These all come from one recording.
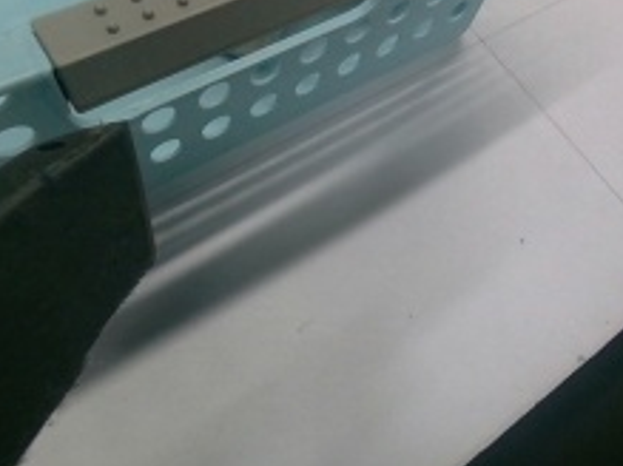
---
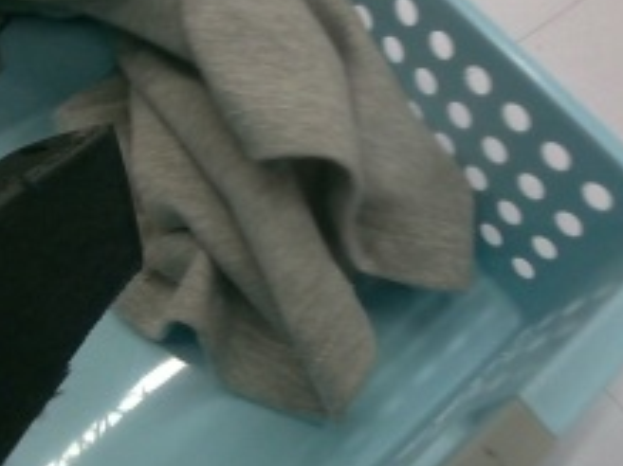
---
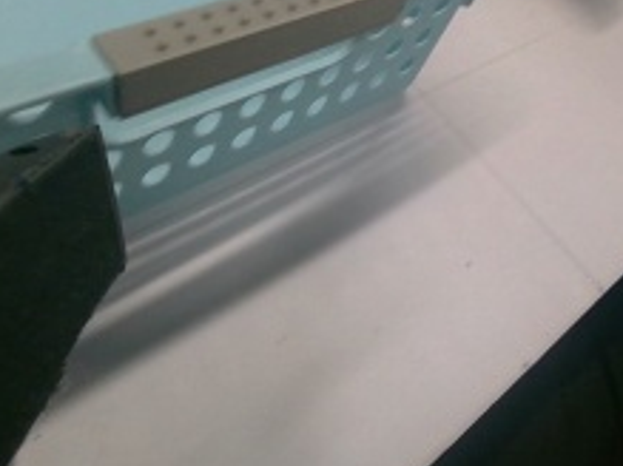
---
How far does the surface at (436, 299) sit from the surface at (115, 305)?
9.9 centimeters
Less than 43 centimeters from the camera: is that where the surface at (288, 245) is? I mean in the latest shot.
yes
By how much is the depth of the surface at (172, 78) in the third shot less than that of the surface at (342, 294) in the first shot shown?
5.0 centimeters
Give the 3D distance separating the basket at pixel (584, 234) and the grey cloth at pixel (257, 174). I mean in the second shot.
8.9 centimeters
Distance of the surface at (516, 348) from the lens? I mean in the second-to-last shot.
17.9 centimeters
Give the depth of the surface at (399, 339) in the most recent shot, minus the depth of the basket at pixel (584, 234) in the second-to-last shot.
3.5 centimeters
